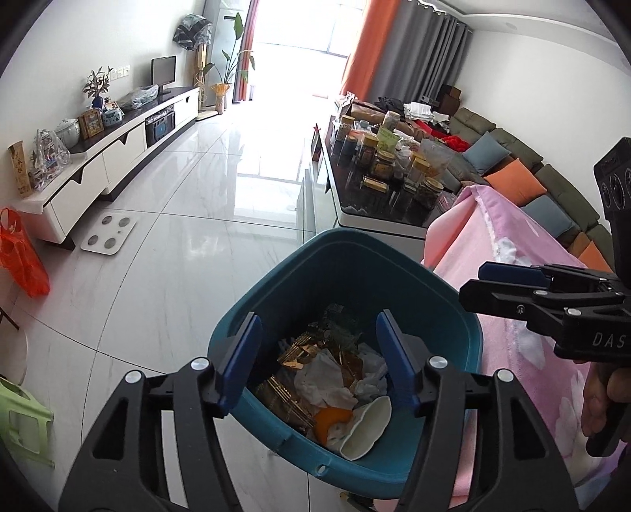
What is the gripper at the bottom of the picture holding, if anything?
Nothing, its jaws are open
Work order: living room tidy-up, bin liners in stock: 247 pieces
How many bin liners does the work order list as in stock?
The work order lists 247 pieces in stock.
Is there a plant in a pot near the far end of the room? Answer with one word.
Yes
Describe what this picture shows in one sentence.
An open black and blue gripper is held over a teal bin of rubbish in a living room with a sofa, a long white cabinet, a table covered in jars and a pink cloth, while a hand holds a second gripper at the right.
In this image, which is closer: the surface at column 363, row 238 or the low table seen at column 379, row 213?
The surface at column 363, row 238.
How far is the low table seen at column 379, row 213 from the orange peel seen at column 331, row 420? Roughly is fine. Spell it out.
Sixty-five centimetres.
